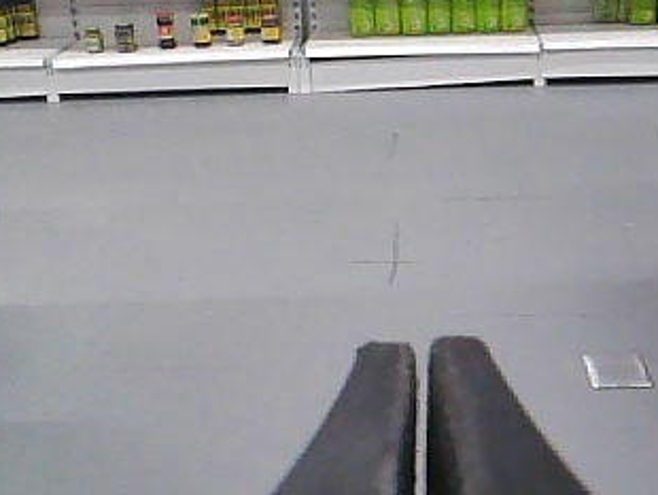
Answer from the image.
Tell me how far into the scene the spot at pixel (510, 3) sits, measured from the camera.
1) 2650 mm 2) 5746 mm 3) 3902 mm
3) 3902 mm

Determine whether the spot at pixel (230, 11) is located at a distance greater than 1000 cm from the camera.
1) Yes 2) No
2) No

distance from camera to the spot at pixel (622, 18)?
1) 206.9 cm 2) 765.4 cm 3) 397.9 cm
3) 397.9 cm

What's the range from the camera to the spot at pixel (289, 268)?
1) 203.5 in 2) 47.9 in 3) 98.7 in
3) 98.7 in

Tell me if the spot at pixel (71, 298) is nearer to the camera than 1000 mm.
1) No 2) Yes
1) No

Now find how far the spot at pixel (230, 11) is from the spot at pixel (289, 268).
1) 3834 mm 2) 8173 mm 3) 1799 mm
3) 1799 mm

